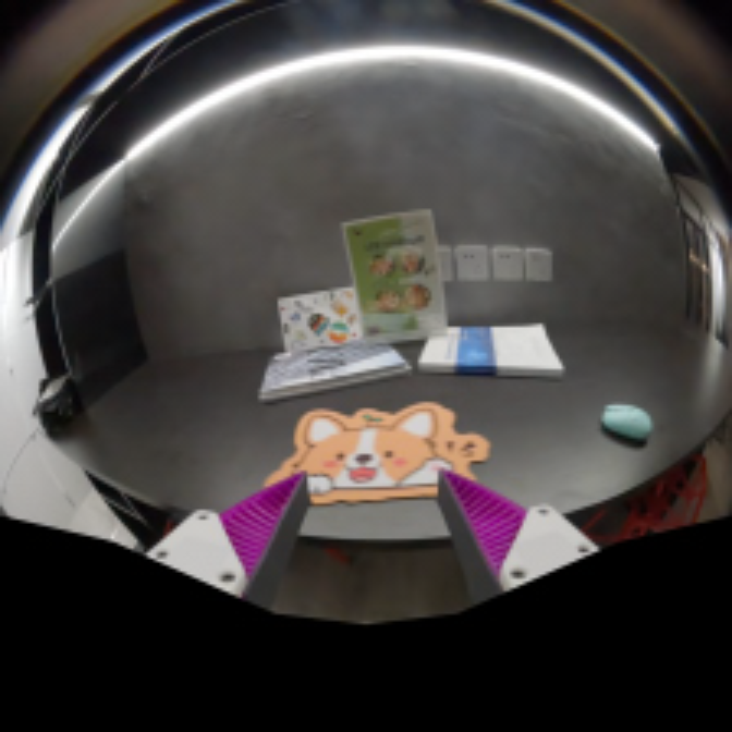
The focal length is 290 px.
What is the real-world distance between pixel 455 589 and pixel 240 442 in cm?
106.4

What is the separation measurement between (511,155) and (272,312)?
0.913 metres

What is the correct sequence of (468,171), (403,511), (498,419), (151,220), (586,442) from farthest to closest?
1. (151,220)
2. (468,171)
3. (498,419)
4. (586,442)
5. (403,511)

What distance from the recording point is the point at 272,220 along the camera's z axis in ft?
2.516

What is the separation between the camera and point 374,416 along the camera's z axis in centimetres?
49.1

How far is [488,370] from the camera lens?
0.574 m

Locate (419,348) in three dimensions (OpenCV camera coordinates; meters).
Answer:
(0.146, -0.047, 0.774)

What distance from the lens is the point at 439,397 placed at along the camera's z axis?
0.534 metres

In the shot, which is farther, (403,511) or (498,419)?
(498,419)

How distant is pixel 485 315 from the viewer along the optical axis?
812mm

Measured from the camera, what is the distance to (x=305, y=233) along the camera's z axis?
2.547ft

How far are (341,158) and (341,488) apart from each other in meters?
0.822

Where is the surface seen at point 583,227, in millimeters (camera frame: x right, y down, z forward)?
(694, -442, 624)

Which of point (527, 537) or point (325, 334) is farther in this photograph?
point (325, 334)

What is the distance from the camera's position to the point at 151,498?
321mm

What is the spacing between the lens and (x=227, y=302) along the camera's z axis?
35.28 inches

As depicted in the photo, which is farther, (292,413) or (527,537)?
(292,413)

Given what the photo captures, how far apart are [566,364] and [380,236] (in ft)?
1.906

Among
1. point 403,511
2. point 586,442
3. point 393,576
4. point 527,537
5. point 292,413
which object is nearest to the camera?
point 527,537

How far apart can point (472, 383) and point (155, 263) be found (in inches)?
47.07

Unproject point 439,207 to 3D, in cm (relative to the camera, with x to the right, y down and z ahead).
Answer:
(20.5, -44.3, 69.9)

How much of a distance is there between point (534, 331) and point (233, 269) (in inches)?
37.60

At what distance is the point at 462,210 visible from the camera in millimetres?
691
